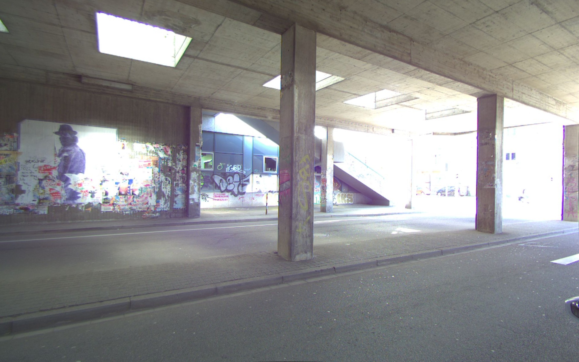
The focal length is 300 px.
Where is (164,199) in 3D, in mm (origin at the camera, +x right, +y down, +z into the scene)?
(-5098, 622, 11902)

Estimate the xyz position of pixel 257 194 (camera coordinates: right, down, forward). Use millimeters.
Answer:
(-2081, 622, 17841)

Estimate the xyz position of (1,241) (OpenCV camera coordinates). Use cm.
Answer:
(-692, 134, 709)

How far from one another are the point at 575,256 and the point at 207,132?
1515 cm

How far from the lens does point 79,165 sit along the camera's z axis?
10.4 m

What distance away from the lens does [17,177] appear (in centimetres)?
959

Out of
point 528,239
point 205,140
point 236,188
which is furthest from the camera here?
point 236,188

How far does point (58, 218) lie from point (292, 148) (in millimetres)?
9540

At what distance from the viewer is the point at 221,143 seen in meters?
16.6

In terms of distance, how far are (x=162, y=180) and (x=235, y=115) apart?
5.34m

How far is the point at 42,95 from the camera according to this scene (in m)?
9.88

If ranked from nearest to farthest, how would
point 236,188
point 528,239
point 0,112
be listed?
point 528,239 → point 0,112 → point 236,188

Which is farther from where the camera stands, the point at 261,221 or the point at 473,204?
the point at 261,221

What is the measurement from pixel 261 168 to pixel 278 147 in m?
12.6

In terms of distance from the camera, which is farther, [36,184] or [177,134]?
[177,134]

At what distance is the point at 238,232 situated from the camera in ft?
28.8

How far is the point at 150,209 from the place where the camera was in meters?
11.6

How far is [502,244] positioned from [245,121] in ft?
39.9

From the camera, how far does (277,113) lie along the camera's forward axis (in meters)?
5.47

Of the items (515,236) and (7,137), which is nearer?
(515,236)

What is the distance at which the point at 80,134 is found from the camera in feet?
34.3

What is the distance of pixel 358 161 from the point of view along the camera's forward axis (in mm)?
22094

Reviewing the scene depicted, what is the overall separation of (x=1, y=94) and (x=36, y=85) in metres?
0.95
